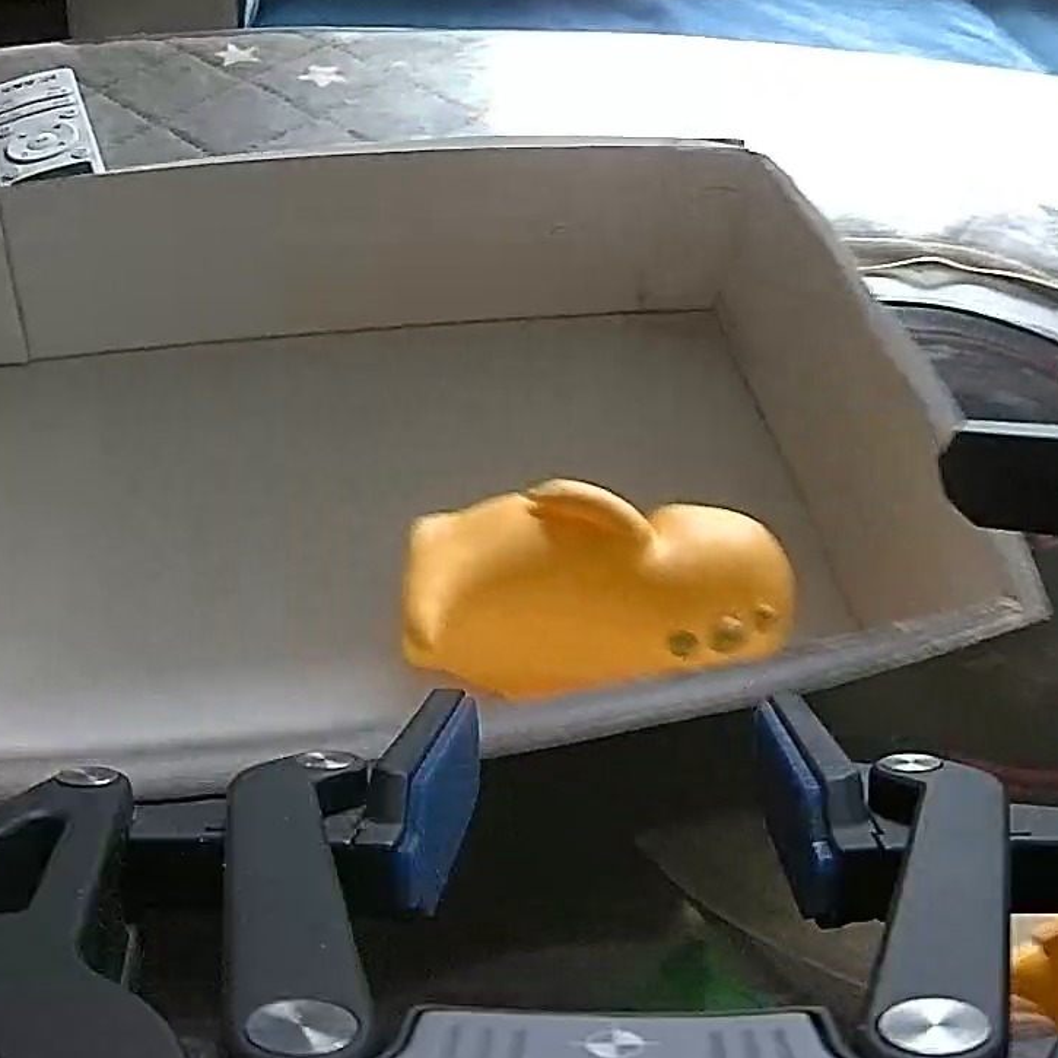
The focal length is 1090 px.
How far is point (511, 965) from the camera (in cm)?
22.3
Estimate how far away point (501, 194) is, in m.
0.33
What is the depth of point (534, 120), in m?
0.48
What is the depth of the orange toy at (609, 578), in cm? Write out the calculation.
Physical span ≈ 9.1 cm
Opposite edges: (402, 616), (784, 547)
Span in the image = √((784 - 402)² + (616 - 547)²) = 388 px
Distance = focal length · physical span / span in the image = 1090 · 9.1 / 388 = 25.6 cm
